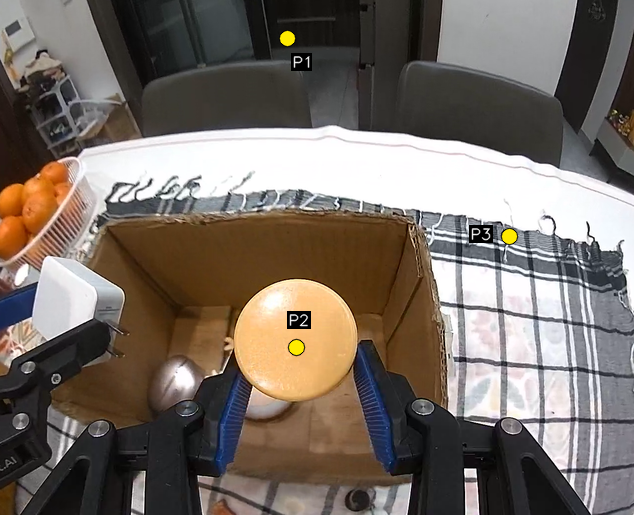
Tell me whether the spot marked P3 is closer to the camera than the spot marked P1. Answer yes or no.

Yes.

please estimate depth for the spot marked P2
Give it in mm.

About 90 mm.

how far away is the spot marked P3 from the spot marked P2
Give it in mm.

About 378 mm.

